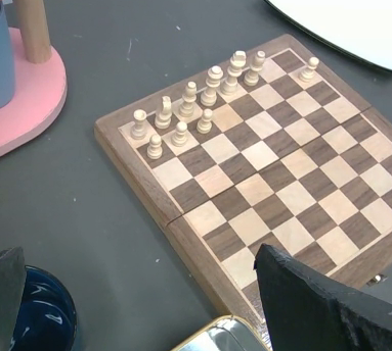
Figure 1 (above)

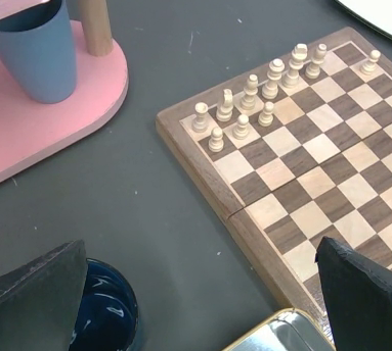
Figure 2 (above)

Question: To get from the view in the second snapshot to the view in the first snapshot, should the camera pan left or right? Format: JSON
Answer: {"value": "right"}

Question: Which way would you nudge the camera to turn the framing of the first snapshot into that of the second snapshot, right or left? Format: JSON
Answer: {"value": "left"}

